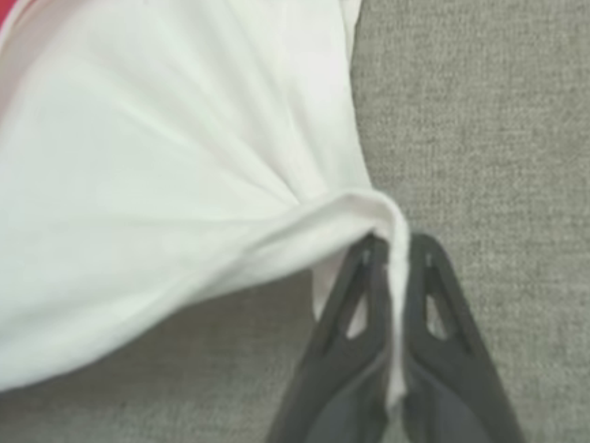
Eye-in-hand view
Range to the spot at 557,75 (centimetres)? 14.2 cm
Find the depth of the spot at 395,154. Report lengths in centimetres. 14.5 cm
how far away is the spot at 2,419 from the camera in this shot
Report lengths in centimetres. 14.8 cm
